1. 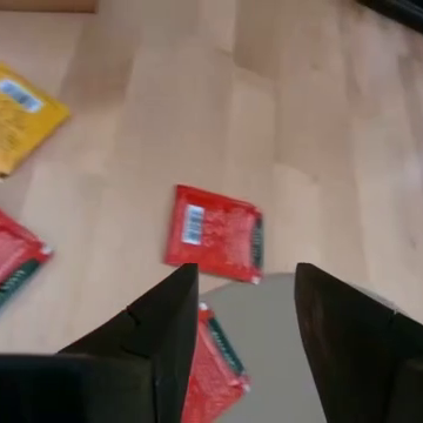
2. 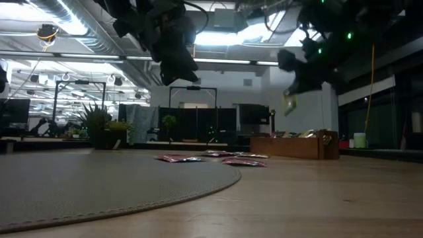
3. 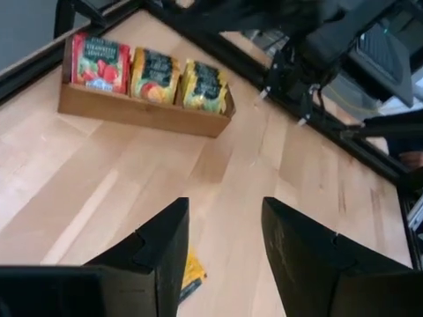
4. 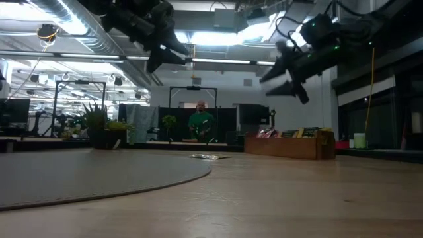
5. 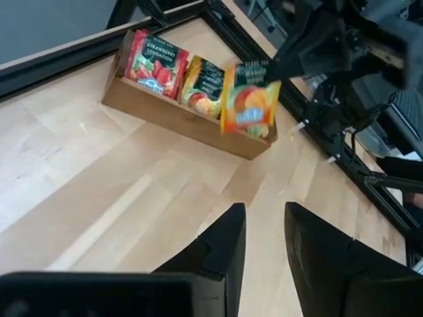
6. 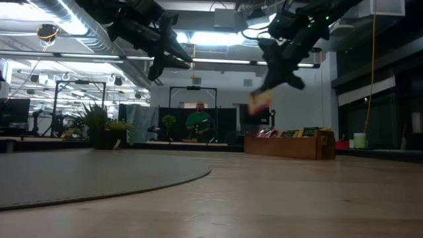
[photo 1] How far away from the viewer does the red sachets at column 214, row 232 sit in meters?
0.286 m.
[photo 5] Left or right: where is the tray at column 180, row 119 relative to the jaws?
Left.
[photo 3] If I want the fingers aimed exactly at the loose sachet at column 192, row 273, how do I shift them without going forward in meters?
Left 0.019 m, then down 0.179 m.
